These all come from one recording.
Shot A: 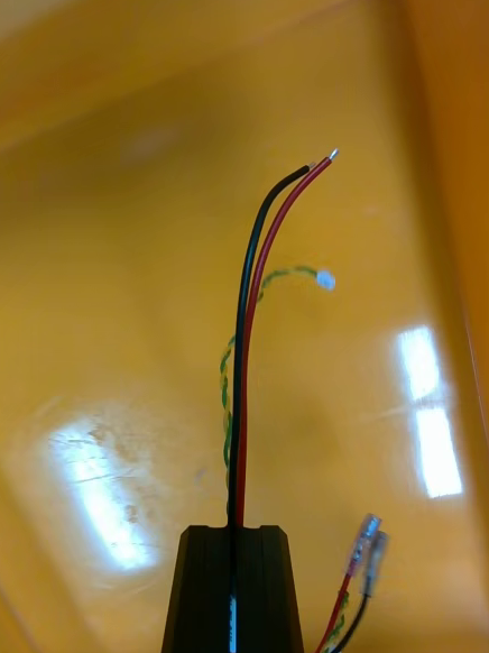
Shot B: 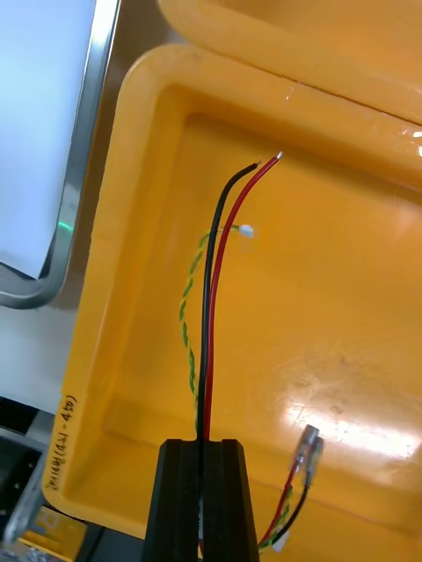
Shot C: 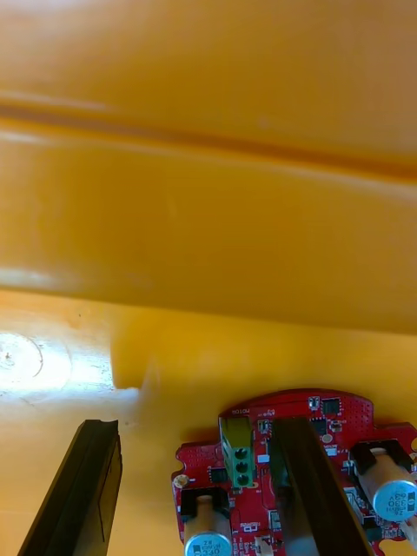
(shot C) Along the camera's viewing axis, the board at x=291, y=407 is 118 mm out.
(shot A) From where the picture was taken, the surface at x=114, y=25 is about 148 mm away.
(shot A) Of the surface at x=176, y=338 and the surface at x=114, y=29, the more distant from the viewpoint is the surface at x=176, y=338.
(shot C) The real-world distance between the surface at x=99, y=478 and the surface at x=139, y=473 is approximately 57 mm.
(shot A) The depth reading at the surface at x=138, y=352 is 188 mm.
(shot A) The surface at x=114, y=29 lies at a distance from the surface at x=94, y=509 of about 208 mm.
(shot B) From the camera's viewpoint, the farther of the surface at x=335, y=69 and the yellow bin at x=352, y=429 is the yellow bin at x=352, y=429.
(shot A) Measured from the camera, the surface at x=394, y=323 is 173 mm away.
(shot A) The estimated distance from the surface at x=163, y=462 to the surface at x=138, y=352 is 56 mm.
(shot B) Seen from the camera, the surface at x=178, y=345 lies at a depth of 264 mm.
